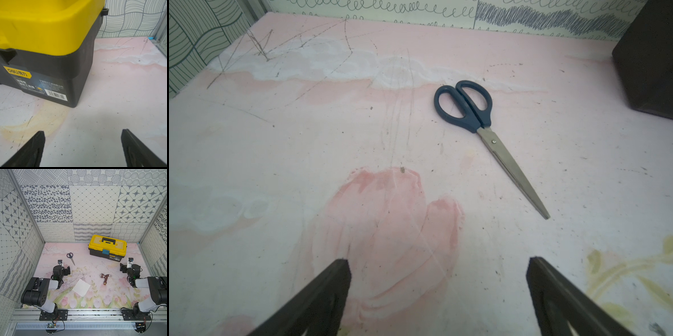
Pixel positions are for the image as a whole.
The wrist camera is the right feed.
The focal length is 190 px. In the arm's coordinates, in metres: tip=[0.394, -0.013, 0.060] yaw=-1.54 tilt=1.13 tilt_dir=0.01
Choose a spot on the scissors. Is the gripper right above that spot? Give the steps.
Scissors: at (490, 141)
Spot straight below the gripper: (436, 283)
Gap right in the image ≈ 0.055 m
Gap up in the image ≈ 0.116 m
Image right, in the arm's axes = (cos(yaw), sin(yaw)) = (cos(-1.54), sin(-1.54)) = (0.031, -1.000)
Image up, in the arm's axes = (-sin(yaw), cos(yaw)) = (1.000, 0.031)
Move = gap right × image right + gap up × image up = 0.055 × (0.031, -1.000) + 0.116 × (1.000, 0.031) = (0.118, -0.051) m
New position = tip + move = (0.394, -0.013) + (0.118, -0.051) = (0.512, -0.064) m
Distance to move = √(0.118² + (-0.051)²) = 0.129 m
Lined up (within 0.02 m)? 0.129 ≥ 0.02, so no
